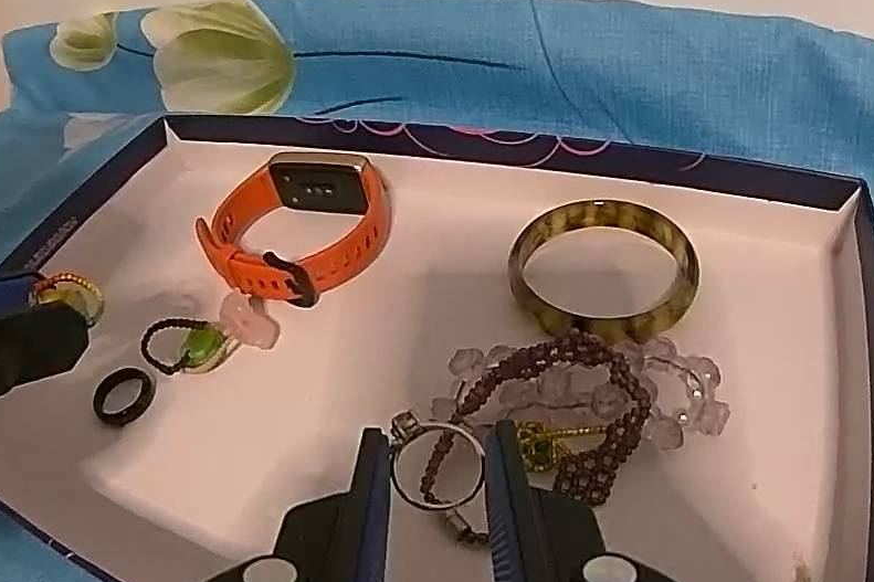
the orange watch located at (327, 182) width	67 millimetres
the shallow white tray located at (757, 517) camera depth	149 millimetres
